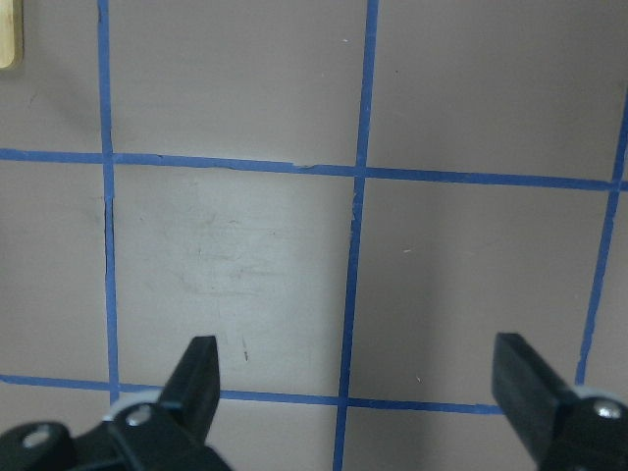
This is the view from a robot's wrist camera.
Q: how far the spot at pixel (154, 369) from the spot at pixel (78, 292)
[inches] A rough figure will do. Number only.
A: 4
Q: Compute the norm of the vector from the spot at pixel (88, 199) to the spot at pixel (311, 406). [inches] A rough figure will do. Number only.
A: 12
Q: i need the depth for the spot at pixel (154, 369)
[inches] A rough figure will do. Number only.
A: 19
Q: Give the depth of the spot at pixel (230, 124) relative to the camera. [inches] A rough figure will do. Number only.
A: 17
Q: Next, the distance between the spot at pixel (503, 40) and the spot at pixel (207, 115). [inches] A rough figure will do. Number only.
A: 11
